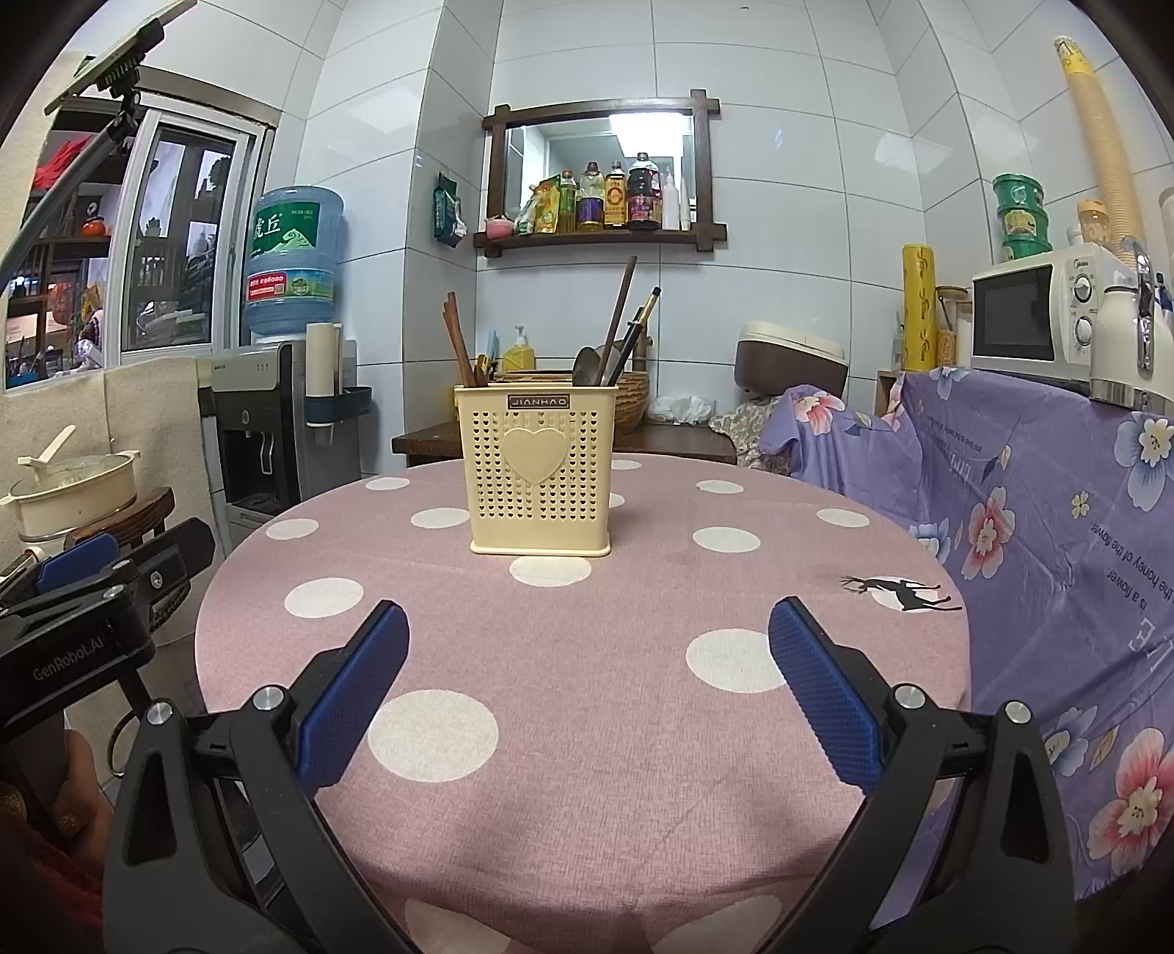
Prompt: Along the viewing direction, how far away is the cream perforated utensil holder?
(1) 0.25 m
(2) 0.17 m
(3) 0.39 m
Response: (3)

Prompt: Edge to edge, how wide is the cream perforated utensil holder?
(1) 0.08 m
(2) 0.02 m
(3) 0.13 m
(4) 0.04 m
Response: (3)

